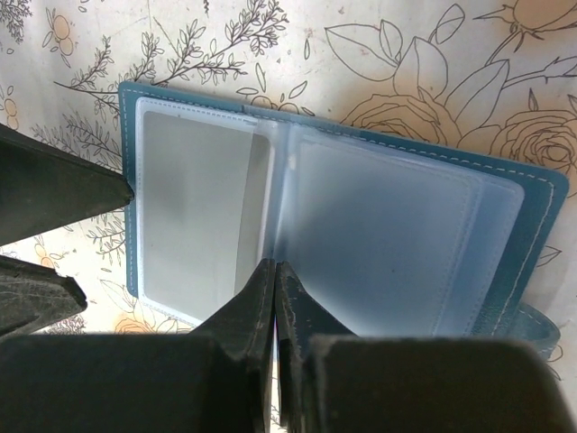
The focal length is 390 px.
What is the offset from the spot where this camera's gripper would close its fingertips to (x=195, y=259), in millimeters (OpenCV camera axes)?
(-35, -2, 15)

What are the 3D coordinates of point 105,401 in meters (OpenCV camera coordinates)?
(-0.014, 0.015, 0.030)

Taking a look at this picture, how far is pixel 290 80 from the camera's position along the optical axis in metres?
0.13

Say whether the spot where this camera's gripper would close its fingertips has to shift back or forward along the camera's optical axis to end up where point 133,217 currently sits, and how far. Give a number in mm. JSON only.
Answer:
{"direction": "forward", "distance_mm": 24}

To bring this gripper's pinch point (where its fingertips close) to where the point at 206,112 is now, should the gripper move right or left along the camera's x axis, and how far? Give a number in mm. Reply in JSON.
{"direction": "left", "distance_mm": 25}

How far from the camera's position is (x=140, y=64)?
0.16 metres

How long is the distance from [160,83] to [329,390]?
150 millimetres

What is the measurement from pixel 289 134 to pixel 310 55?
2.6cm

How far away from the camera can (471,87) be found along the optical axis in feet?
0.36

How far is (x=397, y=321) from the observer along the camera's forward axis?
134 millimetres

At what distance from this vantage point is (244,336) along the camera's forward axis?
77 mm

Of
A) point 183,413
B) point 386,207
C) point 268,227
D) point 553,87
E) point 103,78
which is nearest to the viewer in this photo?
point 183,413

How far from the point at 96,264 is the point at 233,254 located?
0.318ft

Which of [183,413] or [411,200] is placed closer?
[183,413]

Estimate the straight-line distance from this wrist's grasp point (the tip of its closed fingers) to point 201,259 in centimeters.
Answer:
3.4

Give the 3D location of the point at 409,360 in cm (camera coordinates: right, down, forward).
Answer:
(1.0, 1.2, 3.3)

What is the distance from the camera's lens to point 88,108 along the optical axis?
6.89 inches

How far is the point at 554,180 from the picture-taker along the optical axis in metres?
0.11

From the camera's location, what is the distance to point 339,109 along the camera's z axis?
0.13 meters

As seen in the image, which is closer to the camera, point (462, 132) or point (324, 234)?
point (462, 132)

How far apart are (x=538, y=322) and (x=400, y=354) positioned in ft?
0.36

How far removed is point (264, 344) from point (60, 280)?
0.221 feet

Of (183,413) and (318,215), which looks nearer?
(183,413)

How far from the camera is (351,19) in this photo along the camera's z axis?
11.8cm

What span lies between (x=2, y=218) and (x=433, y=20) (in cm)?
17.9

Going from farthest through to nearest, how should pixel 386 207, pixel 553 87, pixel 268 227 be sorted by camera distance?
pixel 268 227 → pixel 386 207 → pixel 553 87

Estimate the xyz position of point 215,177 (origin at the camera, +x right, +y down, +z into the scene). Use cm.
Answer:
(-2.8, -1.5, 14.8)
